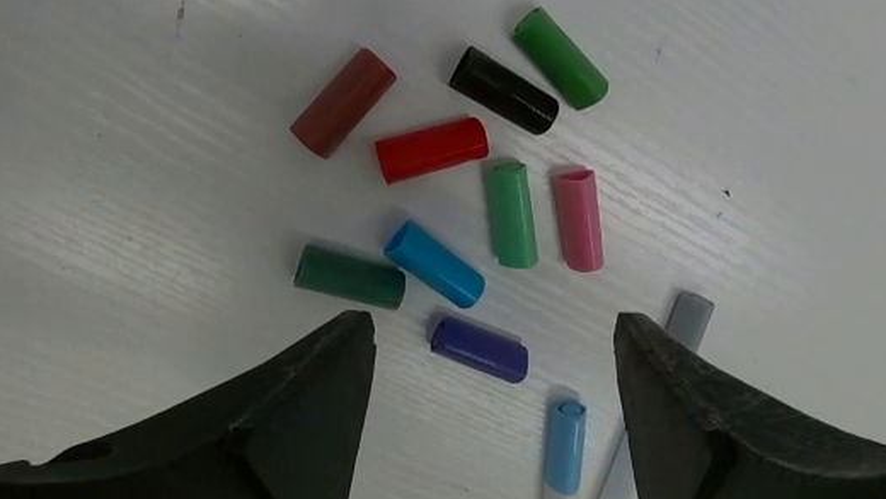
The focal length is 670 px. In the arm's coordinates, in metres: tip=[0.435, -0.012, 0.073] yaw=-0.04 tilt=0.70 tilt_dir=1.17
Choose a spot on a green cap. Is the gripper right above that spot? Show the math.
Green cap: pixel (505, 181)
Where the gripper would land: (451, 268)
Offset right in the image ~ 0.016 m
Offset up in the image ~ 0.025 m
Image right, in the arm's axes = (cos(yaw), sin(yaw)) = (cos(-0.04), sin(-0.04)) = (0.999, -0.040)
Image up, in the arm's axes = (-sin(yaw), cos(yaw)) = (0.040, 0.999)
Move = offset right * image right + offset up * image up = 0.016 * (0.999, -0.040) + 0.025 * (0.040, 0.999) = (0.017, 0.024) m
Goal = tip + move = (0.435, -0.012) + (0.017, 0.024) = (0.452, 0.012) m
Distance to move = sqrt(0.017**2 + 0.024**2) = 0.029 m
Lined up (within 0.02 m)? 0.029 >= 0.02, so no
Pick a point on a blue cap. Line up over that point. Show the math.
Blue cap: pixel (566, 436)
Where the gripper would land: (451, 268)
Offset right in the image ~ 0.039 m
Offset up in the image ~ -0.065 m
Image right, in the arm's axes = (cos(yaw), sin(yaw)) = (cos(-0.04), sin(-0.04)) = (0.999, -0.040)
Image up, in the arm's axes = (-sin(yaw), cos(yaw)) = (0.040, 0.999)
Move = offset right * image right + offset up * image up = 0.039 * (0.999, -0.040) + (-0.065) * (0.040, 0.999) = (0.036, -0.066) m
Goal = tip + move = (0.435, -0.012) + (0.036, -0.066) = (0.471, -0.078) m
Distance to move = sqrt(0.036**2 + (-0.066)**2) = 0.075 m
Lined up to begin with (within 0.02 m)? 0.075 >= 0.02, so no
